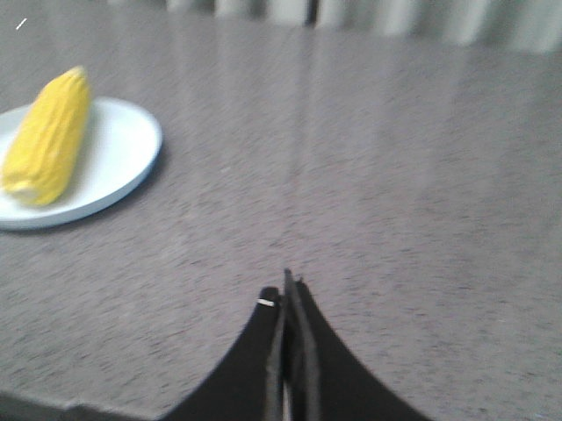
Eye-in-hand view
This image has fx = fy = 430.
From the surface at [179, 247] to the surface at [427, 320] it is 189 millimeters.
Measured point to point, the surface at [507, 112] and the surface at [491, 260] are 262 millimeters apart.
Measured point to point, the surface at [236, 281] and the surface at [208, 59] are 395 millimeters apart.
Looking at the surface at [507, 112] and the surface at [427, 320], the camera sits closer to the surface at [427, 320].
